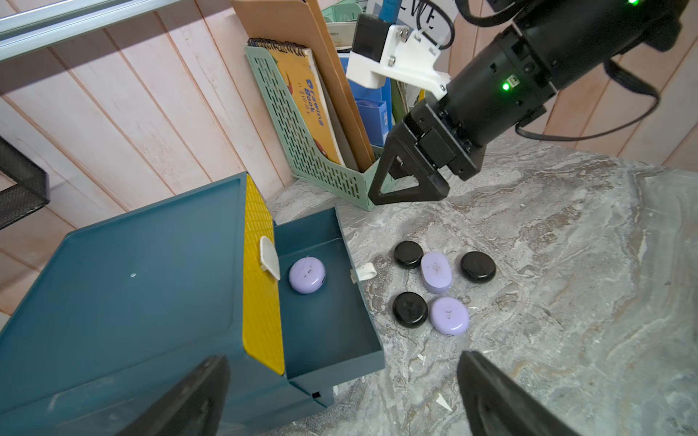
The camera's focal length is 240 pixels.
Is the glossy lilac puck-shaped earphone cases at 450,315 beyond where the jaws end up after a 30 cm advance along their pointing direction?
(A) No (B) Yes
A

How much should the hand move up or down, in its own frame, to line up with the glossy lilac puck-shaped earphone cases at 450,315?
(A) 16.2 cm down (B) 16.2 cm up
A

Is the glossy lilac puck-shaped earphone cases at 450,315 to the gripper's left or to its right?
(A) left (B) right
B

